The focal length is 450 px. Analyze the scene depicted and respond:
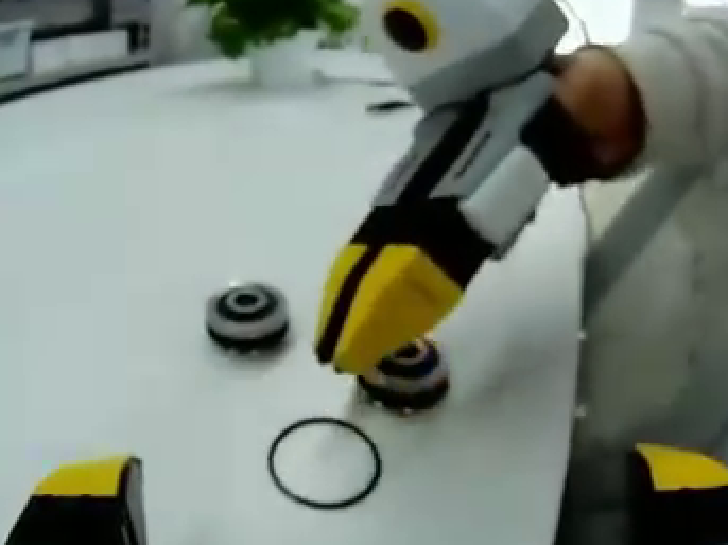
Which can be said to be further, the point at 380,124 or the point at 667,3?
the point at 667,3

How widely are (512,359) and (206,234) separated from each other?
22.3cm

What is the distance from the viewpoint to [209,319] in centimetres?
20.7

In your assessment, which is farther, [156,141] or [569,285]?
[156,141]

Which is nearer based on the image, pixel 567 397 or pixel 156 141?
pixel 567 397

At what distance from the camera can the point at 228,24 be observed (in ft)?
2.484

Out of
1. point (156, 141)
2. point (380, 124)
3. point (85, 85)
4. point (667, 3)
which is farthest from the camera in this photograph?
point (667, 3)

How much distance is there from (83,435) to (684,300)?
13.44 inches

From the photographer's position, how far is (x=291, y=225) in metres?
0.337

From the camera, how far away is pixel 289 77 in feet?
2.780

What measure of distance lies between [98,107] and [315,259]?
2.213 feet

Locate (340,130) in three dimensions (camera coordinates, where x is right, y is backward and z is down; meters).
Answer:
(-0.033, -0.597, -0.195)

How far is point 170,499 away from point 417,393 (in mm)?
108

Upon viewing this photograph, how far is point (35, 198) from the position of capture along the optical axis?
0.344 m

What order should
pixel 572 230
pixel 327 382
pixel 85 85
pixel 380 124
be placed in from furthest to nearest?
pixel 85 85 > pixel 380 124 > pixel 572 230 > pixel 327 382

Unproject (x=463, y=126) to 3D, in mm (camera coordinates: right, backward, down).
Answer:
(44, -188, -64)

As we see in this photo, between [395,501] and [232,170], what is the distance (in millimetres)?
362

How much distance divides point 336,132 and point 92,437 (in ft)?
1.665

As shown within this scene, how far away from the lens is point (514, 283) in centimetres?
29.3

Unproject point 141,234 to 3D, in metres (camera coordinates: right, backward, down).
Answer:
(-0.165, -0.305, -0.027)

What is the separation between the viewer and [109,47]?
2103 millimetres

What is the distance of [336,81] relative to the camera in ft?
3.282

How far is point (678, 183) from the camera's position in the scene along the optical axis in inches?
11.01
